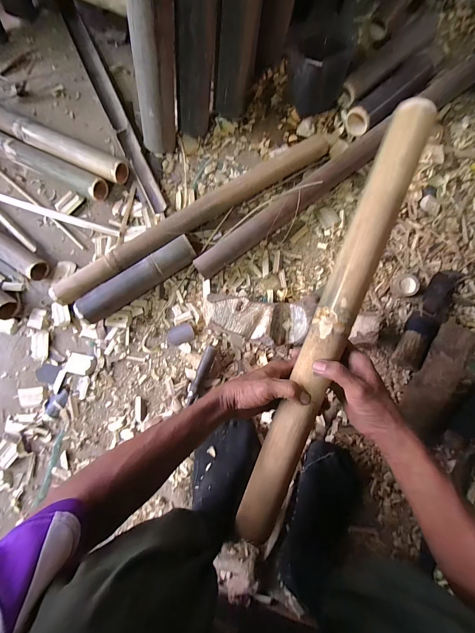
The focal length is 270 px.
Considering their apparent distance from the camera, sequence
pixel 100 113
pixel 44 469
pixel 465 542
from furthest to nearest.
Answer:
pixel 100 113
pixel 44 469
pixel 465 542

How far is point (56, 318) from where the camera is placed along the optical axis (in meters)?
0.593

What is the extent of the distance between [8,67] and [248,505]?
1.147 metres

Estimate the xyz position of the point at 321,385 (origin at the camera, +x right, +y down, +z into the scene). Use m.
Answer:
(0.117, 0.097, 0.382)

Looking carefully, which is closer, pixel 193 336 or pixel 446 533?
pixel 446 533

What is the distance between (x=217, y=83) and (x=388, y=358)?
68.1cm

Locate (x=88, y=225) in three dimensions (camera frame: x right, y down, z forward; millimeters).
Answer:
(-345, -211, 630)

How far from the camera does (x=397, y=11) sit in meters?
0.576

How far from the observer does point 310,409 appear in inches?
14.92

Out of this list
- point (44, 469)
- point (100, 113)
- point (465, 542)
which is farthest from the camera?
point (100, 113)

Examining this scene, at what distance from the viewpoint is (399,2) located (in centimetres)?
56.7

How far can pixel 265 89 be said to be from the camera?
2.129 feet

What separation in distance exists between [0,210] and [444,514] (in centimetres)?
98.7

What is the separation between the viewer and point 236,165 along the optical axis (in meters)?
0.632

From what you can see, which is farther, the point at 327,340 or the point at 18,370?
the point at 18,370

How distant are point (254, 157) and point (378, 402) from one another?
22.80 inches

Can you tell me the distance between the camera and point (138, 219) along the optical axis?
62.7 cm

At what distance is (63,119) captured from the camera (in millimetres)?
677

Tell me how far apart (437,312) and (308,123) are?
50.2 cm

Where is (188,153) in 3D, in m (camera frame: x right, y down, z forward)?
(-0.115, -0.382, 0.639)

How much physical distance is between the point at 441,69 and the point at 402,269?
1.472 ft

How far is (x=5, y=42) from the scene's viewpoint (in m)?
0.724

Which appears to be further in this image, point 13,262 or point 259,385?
point 13,262
